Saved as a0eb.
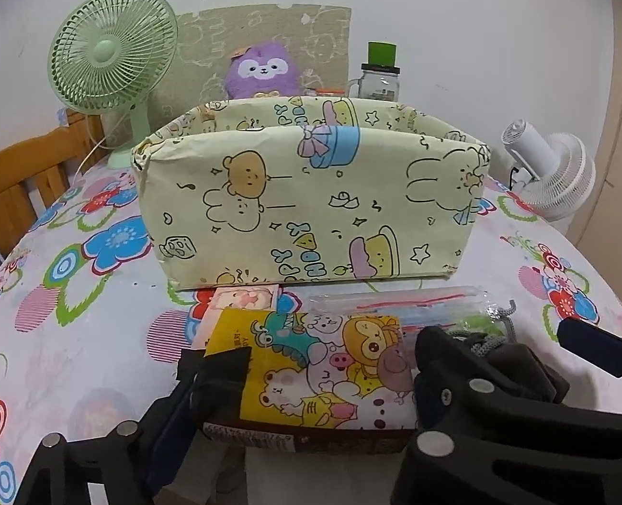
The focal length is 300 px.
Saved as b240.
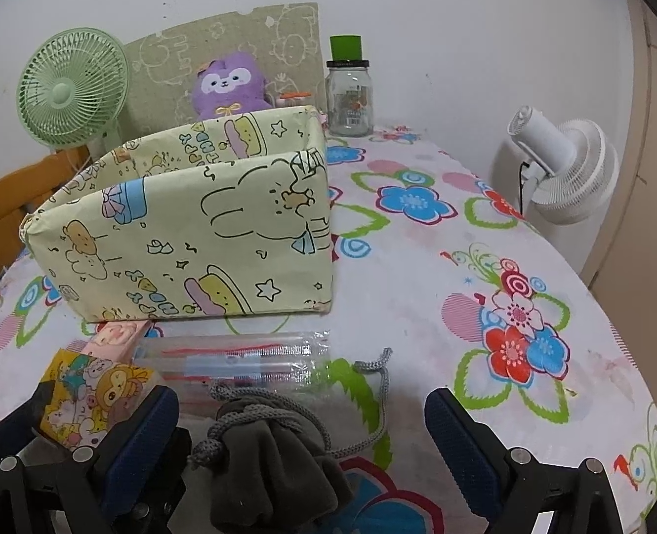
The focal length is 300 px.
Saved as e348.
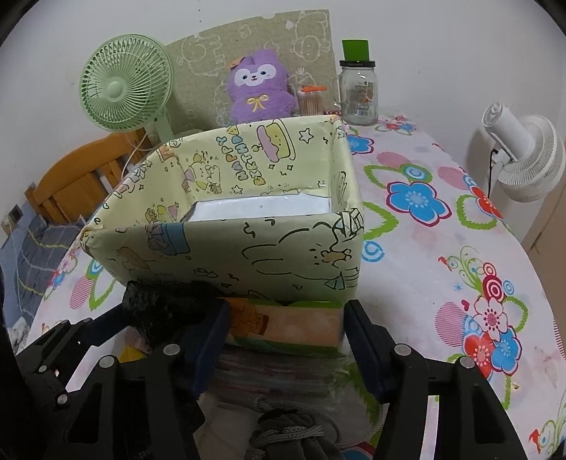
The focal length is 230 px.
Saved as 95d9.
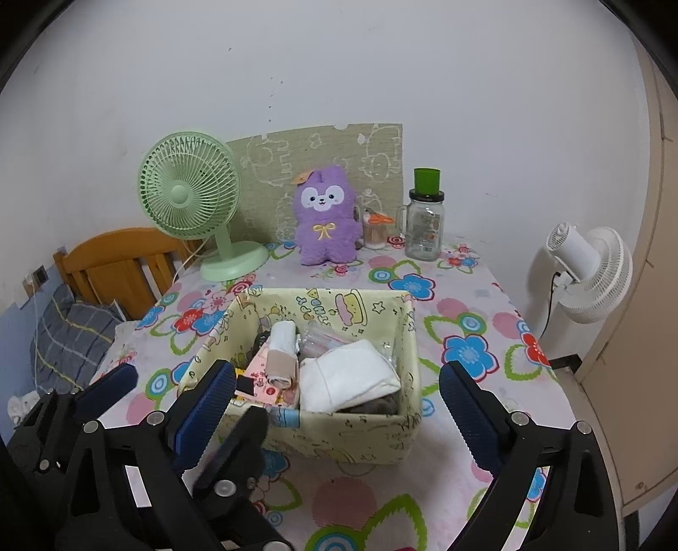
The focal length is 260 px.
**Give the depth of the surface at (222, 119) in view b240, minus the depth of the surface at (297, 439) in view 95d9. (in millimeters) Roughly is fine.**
51

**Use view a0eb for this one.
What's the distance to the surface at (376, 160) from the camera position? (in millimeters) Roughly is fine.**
134

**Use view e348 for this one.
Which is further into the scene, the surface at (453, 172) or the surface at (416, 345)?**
surface at (453, 172)

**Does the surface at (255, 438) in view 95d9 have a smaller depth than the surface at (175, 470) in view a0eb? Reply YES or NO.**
NO

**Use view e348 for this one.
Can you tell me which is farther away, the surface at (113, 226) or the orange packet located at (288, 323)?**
surface at (113, 226)

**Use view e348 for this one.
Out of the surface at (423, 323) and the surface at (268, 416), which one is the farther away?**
surface at (423, 323)

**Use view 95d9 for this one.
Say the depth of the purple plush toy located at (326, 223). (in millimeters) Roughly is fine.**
507

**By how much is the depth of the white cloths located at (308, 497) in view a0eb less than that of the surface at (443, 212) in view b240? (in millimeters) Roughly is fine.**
190

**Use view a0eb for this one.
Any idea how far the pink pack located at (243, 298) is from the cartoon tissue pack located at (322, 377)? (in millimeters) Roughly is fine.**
87

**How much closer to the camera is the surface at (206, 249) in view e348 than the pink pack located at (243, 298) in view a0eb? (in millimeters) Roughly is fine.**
53

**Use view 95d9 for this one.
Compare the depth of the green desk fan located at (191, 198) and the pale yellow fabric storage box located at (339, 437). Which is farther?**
green desk fan

